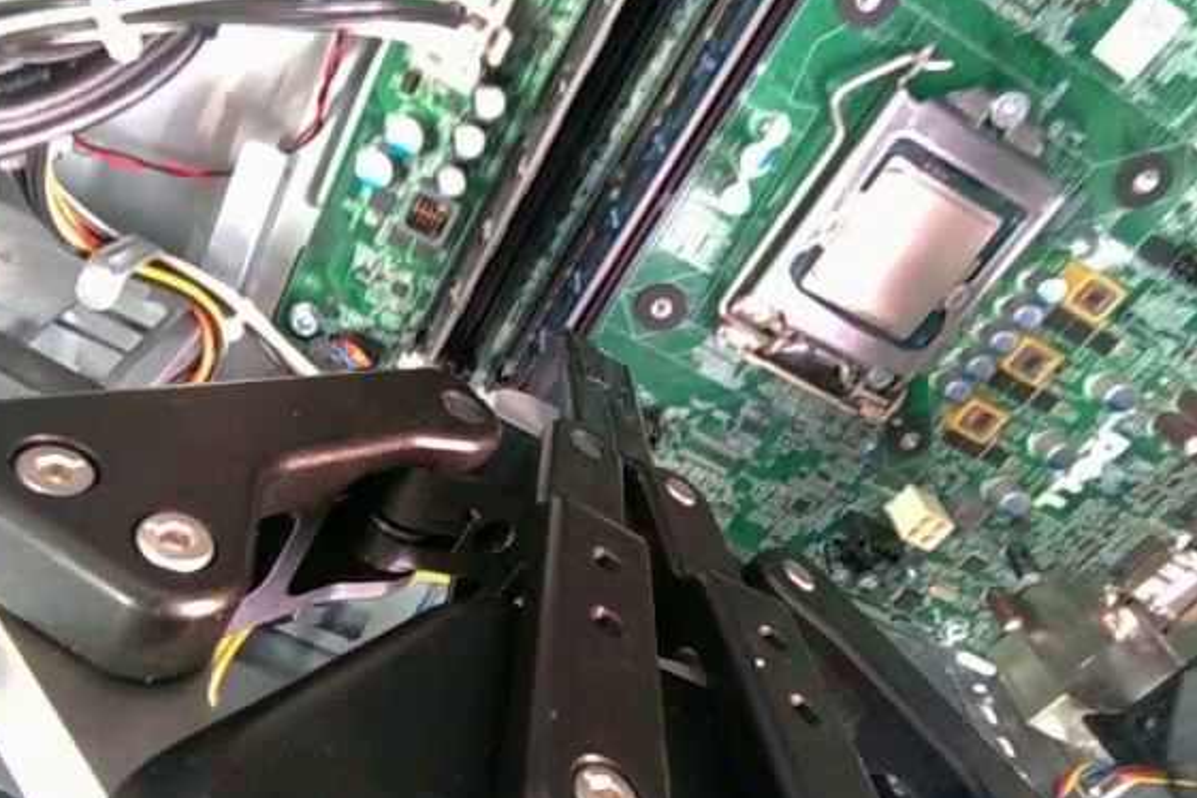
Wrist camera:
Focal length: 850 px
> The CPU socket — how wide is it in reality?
~67 millimeters
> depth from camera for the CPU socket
~188 millimeters
